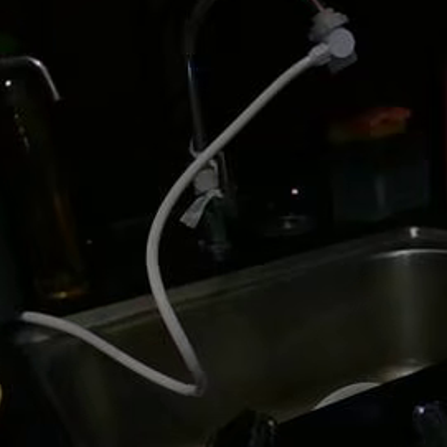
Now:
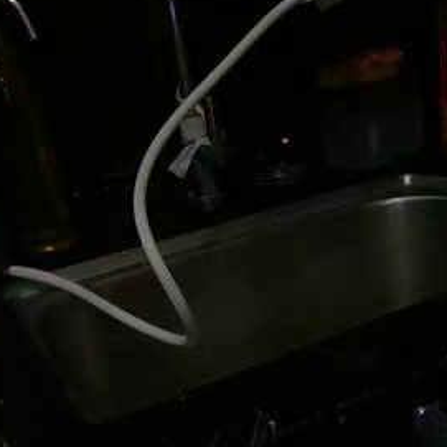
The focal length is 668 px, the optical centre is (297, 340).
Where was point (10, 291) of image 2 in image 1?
[22, 336]
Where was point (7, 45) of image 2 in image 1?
[29, 99]
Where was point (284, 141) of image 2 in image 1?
[294, 192]
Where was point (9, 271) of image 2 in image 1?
[22, 317]
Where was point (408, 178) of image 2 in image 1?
[414, 231]
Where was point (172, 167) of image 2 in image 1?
[184, 217]
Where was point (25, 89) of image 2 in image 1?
[45, 143]
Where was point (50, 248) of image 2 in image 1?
[63, 294]
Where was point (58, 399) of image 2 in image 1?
out of view
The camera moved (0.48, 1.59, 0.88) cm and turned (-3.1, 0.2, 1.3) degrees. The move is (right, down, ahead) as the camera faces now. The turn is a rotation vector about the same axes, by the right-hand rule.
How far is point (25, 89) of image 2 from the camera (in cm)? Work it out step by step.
In image 1: (45, 143)
Lens distortion: small
With the camera's turn undone = (45, 143) rotated by (3.1, -0.2, -1.3) degrees = (33, 109)
Parallax in y = 109 - 89 = 20 px
Pixels from centre = 109 - 340 = -231 px
Depth = (focal length * move down - pixels from centre * move ahead) / parallax = (668 * 1.59 - (-231) * 0.88) / 20 = (1062.12 - (-203.28)) / 20 = 1265.4 / 20 = 63.3 cm
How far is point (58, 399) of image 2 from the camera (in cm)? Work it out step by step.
In image 1: out of view, so can't triangulate
Estimated depth ~ 36.8 cm
